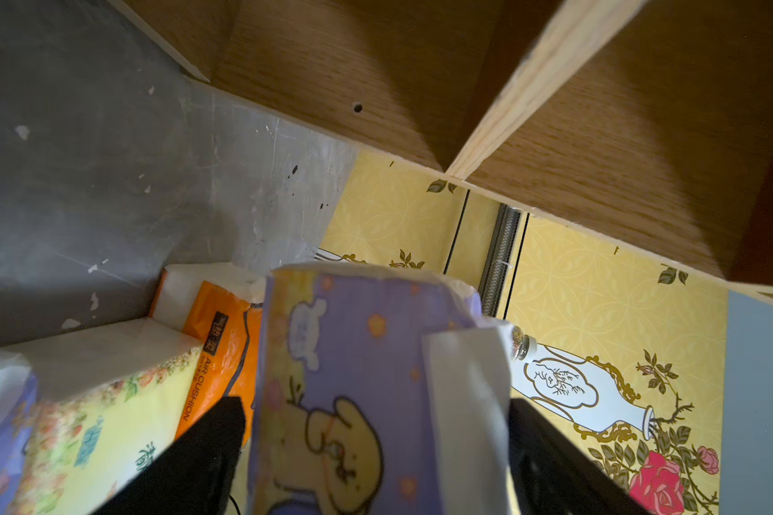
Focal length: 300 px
claw alignment to the lavender tissue box at column 355, row 403 - left: 3 mm; up: 18 mm
the lavender tissue box at column 355, row 403 depth estimate - 78 mm
